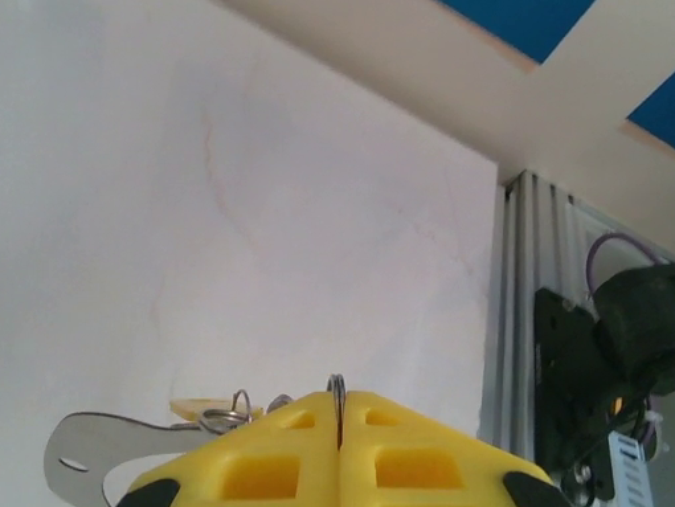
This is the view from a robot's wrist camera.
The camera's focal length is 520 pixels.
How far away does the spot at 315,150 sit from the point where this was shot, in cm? About 53.5 cm.
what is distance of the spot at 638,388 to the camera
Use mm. The depth is 408 mm.
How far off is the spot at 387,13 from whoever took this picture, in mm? 606 mm or so.
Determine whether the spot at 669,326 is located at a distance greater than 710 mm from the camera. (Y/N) N
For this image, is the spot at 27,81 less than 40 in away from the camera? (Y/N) Y
